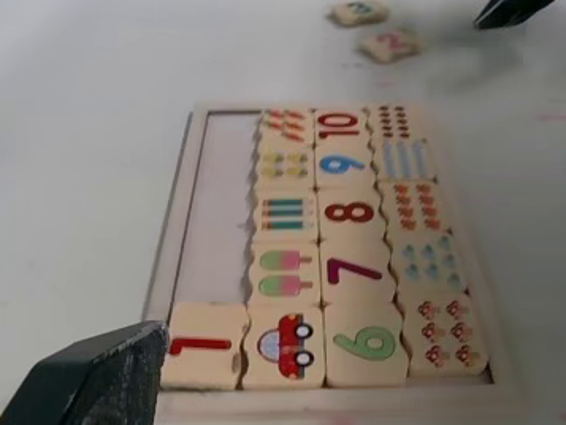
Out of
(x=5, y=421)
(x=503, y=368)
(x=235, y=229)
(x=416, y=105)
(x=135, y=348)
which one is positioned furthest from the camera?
(x=416, y=105)

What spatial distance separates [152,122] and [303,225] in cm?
12.2

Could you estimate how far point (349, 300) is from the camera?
0.228 m

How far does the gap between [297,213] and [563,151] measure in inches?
5.77

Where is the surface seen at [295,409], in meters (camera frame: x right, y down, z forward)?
(0.004, 0.063, 0.195)

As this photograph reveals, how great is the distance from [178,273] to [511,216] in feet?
0.483

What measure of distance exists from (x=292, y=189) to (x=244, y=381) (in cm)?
10.7

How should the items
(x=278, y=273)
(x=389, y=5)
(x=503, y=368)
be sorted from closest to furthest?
(x=503, y=368) < (x=278, y=273) < (x=389, y=5)

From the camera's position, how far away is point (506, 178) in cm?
29.5

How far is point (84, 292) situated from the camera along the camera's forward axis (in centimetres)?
24.2

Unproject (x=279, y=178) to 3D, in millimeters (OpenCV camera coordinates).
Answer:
(-1, -15, 291)

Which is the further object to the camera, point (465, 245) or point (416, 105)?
point (416, 105)

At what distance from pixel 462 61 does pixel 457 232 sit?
171 mm

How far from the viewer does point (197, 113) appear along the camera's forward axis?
1.132ft

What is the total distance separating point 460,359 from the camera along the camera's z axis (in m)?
0.206

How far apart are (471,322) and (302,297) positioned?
63mm

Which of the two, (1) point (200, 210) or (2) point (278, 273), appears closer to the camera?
(2) point (278, 273)

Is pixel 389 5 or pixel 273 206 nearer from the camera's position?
pixel 273 206

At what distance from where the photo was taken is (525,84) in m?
0.367

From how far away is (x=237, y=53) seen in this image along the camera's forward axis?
16.01 inches

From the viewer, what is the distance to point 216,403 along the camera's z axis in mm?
198

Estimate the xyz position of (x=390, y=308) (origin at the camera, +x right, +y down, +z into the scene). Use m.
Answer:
(0.040, 0.035, 0.225)

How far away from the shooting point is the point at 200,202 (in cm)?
28.2
